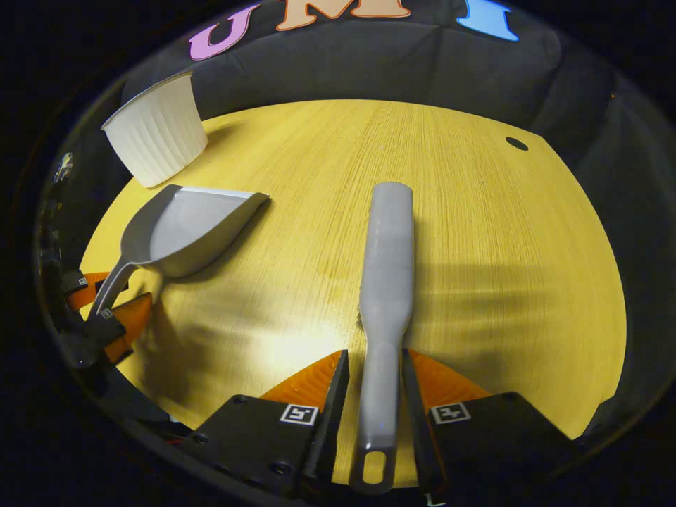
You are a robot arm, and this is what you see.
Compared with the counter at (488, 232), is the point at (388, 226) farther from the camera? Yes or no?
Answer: No
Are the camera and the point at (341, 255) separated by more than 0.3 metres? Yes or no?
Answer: No
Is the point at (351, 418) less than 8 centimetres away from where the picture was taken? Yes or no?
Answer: No
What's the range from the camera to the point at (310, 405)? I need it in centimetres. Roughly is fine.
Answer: I'd say 7 centimetres.
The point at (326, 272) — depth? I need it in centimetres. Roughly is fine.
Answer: It's roughly 19 centimetres from the lens.
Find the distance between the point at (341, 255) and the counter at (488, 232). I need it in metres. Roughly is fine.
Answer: Somewhere around 0.15 metres.
